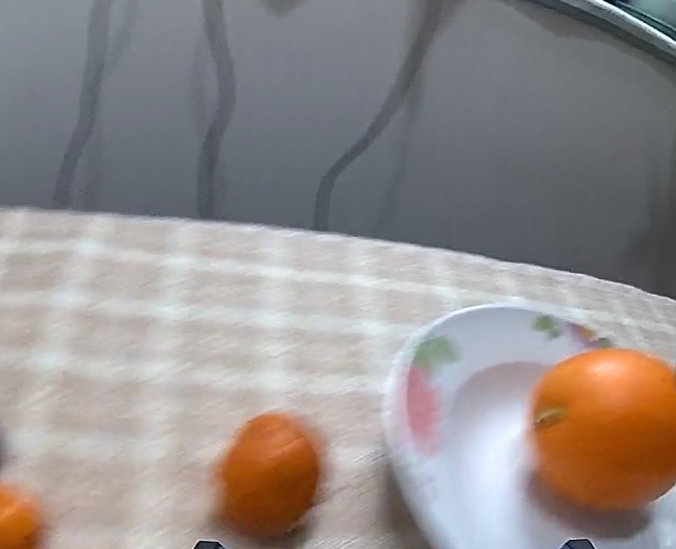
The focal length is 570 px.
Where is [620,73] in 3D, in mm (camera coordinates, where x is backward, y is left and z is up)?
(-470, -256, 205)

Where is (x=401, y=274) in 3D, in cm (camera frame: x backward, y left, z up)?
(-32.1, -3.5, 0.0)

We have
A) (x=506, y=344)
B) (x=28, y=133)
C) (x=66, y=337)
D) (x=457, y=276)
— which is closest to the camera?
(x=66, y=337)

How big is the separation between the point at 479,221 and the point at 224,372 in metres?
0.394

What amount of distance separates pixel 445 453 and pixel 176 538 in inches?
3.97

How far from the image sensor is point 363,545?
17.7cm

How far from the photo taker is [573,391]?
0.187 metres

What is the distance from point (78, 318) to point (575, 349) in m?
0.234

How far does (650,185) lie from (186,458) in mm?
564

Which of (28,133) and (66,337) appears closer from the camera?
(66,337)

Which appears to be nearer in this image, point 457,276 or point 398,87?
point 457,276

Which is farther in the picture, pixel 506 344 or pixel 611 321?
pixel 611 321

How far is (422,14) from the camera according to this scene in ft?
1.409

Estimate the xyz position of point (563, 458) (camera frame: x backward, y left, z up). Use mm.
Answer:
(-183, -80, -64)

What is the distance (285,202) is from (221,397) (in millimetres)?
324

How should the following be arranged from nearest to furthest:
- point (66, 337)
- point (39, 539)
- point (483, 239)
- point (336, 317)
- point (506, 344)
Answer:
point (39, 539), point (66, 337), point (506, 344), point (336, 317), point (483, 239)

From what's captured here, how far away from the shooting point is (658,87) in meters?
0.480

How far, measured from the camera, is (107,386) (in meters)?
0.207

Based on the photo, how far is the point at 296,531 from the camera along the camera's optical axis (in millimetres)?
177

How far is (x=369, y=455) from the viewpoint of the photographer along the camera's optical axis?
21.1 centimetres

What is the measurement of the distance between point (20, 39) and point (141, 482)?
1.281ft

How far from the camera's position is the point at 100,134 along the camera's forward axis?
0.450 meters

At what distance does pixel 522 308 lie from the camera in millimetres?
262
